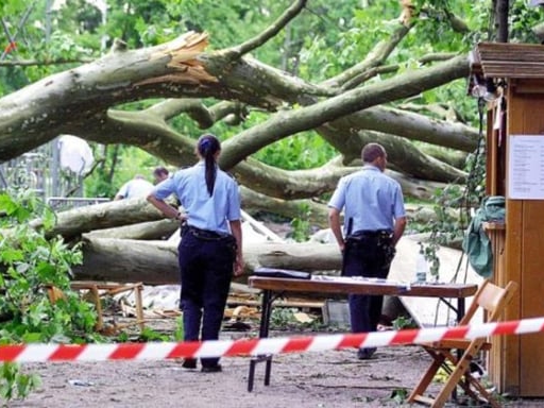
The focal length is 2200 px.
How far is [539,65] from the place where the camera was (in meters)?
15.3

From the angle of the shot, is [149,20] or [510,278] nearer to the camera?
[510,278]

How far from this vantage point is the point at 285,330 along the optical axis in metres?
25.5

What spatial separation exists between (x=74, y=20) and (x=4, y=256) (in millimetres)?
54143

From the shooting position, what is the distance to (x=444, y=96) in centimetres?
3426

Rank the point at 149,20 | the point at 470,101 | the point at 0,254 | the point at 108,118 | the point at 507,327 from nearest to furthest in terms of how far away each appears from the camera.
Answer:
the point at 507,327
the point at 0,254
the point at 108,118
the point at 470,101
the point at 149,20

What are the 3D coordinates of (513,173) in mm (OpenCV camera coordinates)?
(1697, -213, 15434)

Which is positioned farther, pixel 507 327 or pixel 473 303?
pixel 473 303

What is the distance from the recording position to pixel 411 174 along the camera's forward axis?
30.1 m

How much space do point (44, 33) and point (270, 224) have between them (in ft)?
22.7

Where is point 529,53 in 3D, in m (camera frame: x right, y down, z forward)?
(1.82, -1.06, 15.50)

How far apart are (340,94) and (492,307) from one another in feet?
32.8

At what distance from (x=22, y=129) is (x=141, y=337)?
112 inches

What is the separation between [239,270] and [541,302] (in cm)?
390

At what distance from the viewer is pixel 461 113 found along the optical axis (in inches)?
1293

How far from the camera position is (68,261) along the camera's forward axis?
1892 cm

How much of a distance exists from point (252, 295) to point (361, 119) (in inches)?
174

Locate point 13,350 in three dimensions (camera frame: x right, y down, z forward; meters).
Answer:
(-1.08, 0.61, 9.18)

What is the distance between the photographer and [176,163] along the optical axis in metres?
25.9

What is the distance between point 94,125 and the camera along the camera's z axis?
2326cm

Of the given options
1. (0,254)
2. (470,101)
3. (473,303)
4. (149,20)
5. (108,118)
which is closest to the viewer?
(473,303)

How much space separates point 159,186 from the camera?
1882cm

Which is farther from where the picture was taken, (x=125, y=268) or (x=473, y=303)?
(x=125, y=268)
